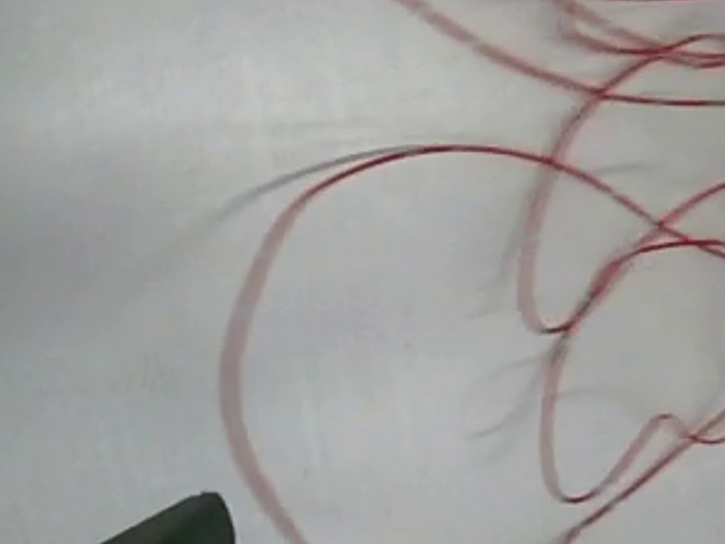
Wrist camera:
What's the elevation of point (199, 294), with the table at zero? 0 mm
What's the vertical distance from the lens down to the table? 222 mm
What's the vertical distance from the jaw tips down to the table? 101 mm
